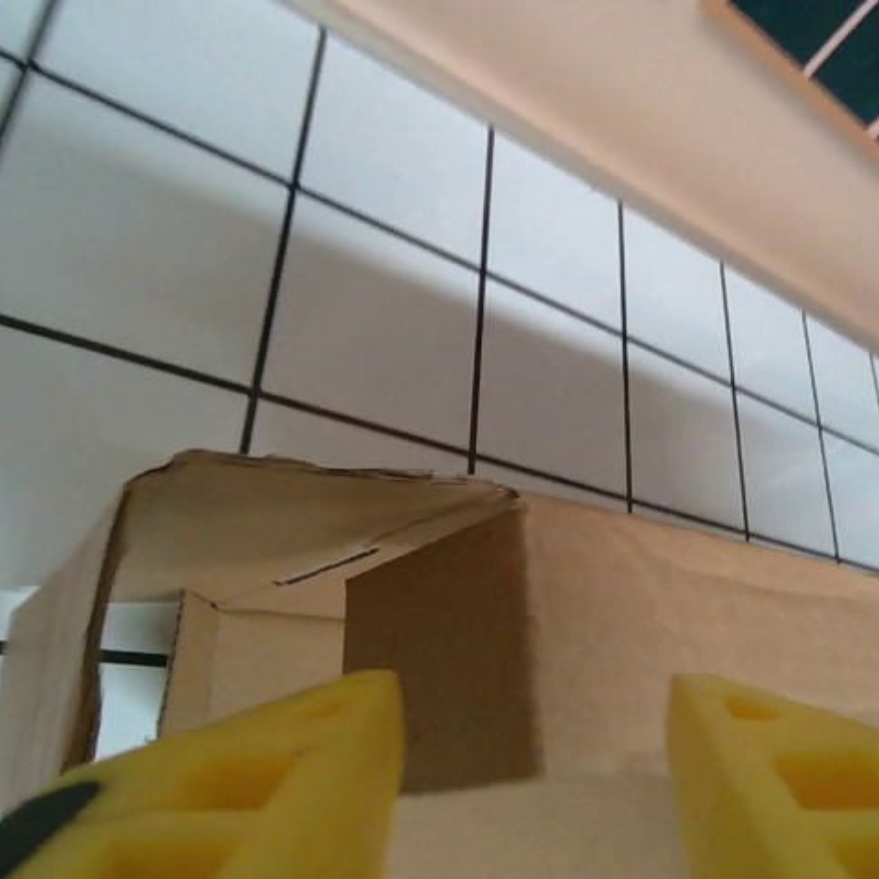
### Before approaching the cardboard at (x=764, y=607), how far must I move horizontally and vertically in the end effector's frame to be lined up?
right: 5.0 centimetres; down: 2.8 centimetres

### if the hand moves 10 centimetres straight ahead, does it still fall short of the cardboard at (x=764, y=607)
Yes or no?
no

